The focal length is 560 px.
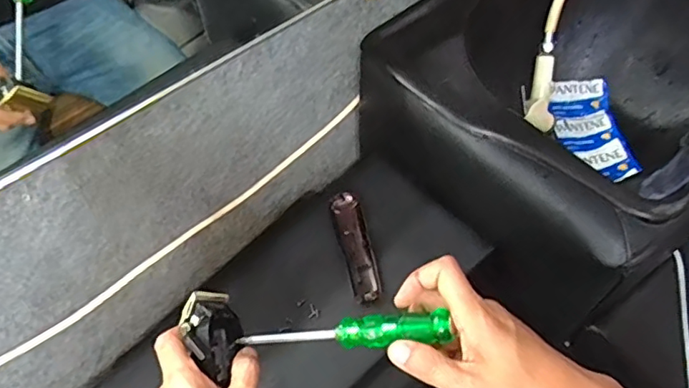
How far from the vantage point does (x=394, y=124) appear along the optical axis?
2.308 ft

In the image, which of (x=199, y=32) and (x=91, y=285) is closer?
(x=91, y=285)

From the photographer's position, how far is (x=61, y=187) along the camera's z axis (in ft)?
1.754

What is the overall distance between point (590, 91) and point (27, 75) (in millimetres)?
928

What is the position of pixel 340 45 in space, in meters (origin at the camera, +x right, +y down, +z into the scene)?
(-0.005, -0.178, 0.699)

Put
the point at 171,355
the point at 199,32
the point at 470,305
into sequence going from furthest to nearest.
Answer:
the point at 199,32 > the point at 171,355 > the point at 470,305

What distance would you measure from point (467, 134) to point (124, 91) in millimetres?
668

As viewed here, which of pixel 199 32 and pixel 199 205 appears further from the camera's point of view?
pixel 199 32

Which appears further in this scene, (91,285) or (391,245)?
(391,245)

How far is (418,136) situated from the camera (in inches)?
26.87

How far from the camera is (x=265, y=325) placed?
635 millimetres

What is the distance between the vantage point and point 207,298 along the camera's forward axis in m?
0.475

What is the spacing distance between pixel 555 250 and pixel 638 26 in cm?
41.9

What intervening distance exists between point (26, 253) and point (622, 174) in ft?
2.453

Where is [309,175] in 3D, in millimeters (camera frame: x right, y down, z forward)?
(-51, -26, 824)

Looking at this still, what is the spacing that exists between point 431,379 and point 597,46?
68.1 cm

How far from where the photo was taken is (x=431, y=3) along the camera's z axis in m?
0.784

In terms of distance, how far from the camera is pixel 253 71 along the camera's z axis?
24.44 inches

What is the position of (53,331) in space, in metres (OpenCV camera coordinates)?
(-0.335, 0.159, 0.638)

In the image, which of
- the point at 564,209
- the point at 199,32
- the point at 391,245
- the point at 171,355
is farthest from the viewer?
the point at 199,32

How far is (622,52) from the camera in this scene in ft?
2.781

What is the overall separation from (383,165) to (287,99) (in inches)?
6.10

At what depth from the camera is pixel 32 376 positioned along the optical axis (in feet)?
2.174
